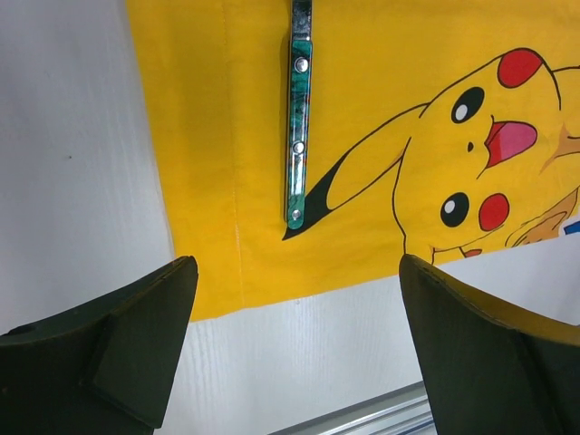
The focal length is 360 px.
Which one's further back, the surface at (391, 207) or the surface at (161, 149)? The surface at (391, 207) is the farther one.
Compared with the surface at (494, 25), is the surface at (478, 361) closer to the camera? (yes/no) yes
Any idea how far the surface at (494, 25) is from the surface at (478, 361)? roughly 9.0 inches
